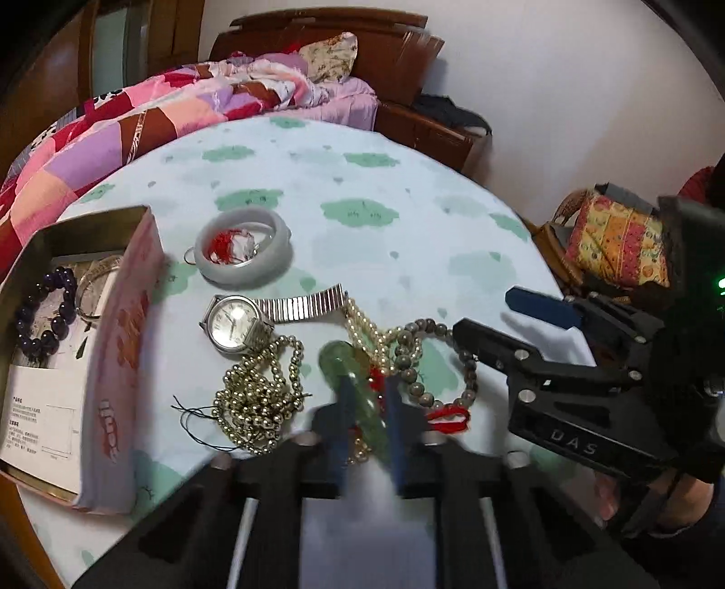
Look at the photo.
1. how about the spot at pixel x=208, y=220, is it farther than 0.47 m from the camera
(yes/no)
no
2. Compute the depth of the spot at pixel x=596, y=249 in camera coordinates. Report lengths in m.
Close to 0.674 m.
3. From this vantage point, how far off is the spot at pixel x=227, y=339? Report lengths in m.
Roughly 0.144 m.
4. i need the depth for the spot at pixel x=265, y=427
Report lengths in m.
The depth is 0.119 m.
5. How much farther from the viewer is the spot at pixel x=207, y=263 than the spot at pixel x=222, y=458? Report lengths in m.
Close to 0.100 m.
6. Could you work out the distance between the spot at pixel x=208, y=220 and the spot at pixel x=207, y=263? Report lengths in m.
I'd say 0.072 m.
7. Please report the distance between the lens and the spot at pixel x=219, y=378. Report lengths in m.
Maybe 0.138 m.
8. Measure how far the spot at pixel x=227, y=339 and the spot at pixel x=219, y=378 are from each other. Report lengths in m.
approx 0.023 m
